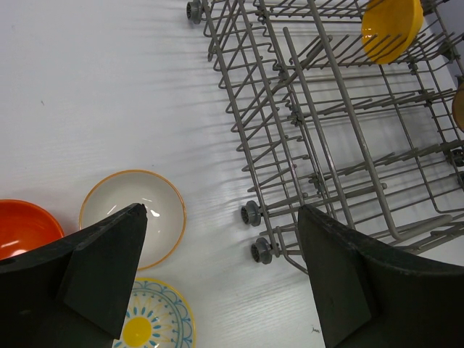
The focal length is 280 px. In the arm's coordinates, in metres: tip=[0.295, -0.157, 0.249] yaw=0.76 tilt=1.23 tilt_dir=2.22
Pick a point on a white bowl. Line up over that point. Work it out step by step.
White bowl: pixel (126, 188)
Where the gripper would land: (178, 243)
Error right in the image ≈ -0.064 m
Error up in the image ≈ 0.065 m
Image right, in the arm's axes = (cos(yaw), sin(yaw)) = (cos(0.76), sin(0.76)) = (0.725, 0.689)
Image up, in the arm's axes = (-sin(yaw), cos(yaw)) = (-0.689, 0.725)
Move = error right * image right + error up * image up = -0.064 * (0.725, 0.689) + 0.065 * (-0.689, 0.725) = (-0.091, 0.003) m
Goal = tip + move = (0.295, -0.157) + (-0.091, 0.003) = (0.204, -0.154) m
Length of the move = sqrt((-0.091)^2 + 0.003^2) = 0.091 m
Lined up already (within 0.02 m)? 0.091 >= 0.02, so no
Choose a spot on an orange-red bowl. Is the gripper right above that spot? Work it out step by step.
Orange-red bowl: pixel (30, 228)
Where the gripper would land: (178, 243)
Error right in the image ≈ -0.155 m
Error up in the image ≈ 0.013 m
Image right, in the arm's axes = (cos(yaw), sin(yaw)) = (cos(0.76), sin(0.76)) = (0.725, 0.689)
Image up, in the arm's axes = (-sin(yaw), cos(yaw)) = (-0.689, 0.725)
Move = error right * image right + error up * image up = -0.155 * (0.725, 0.689) + 0.013 * (-0.689, 0.725) = (-0.121, -0.097) m
Goal = tip + move = (0.295, -0.157) + (-0.121, -0.097) = (0.174, -0.254) m
Length of the move = sqrt((-0.121)^2 + (-0.097)^2) = 0.155 m
Lined up (within 0.02 m)? 0.155 >= 0.02, so no
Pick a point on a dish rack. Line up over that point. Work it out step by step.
Dish rack: pixel (346, 135)
Where the gripper would land: (178, 243)
Error right in the image ≈ 0.283 m
Error up in the image ≈ 0.195 m
Image right, in the arm's axes = (cos(yaw), sin(yaw)) = (cos(0.76), sin(0.76)) = (0.725, 0.689)
Image up, in the arm's axes = (-sin(yaw), cos(yaw)) = (-0.689, 0.725)
Move = error right * image right + error up * image up = 0.283 * (0.725, 0.689) + 0.195 * (-0.689, 0.725) = (0.071, 0.336) m
Goal = tip + move = (0.295, -0.157) + (0.071, 0.336) = (0.366, 0.179) m
Length of the move = sqrt(0.071^2 + 0.336^2) = 0.343 m
Lined up already (within 0.02 m)? 0.343 >= 0.02, so no
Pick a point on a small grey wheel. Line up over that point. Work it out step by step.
Small grey wheel: pixel (262, 249)
Where the gripper would land: (178, 243)
Error right in the image ≈ 0.109 m
Error up in the image ≈ -0.003 m
Image right, in the arm's axes = (cos(yaw), sin(yaw)) = (cos(0.76), sin(0.76)) = (0.725, 0.689)
Image up, in the arm's axes = (-sin(yaw), cos(yaw)) = (-0.689, 0.725)
Move = error right * image right + error up * image up = 0.109 * (0.725, 0.689) + (-0.003) * (-0.689, 0.725) = (0.081, 0.073) m
Goal = tip + move = (0.295, -0.157) + (0.081, 0.073) = (0.376, -0.084) m
Length of the move = sqrt(0.081^2 + 0.073^2) = 0.109 m
Lined up already (within 0.02 m)? 0.109 >= 0.02, so no
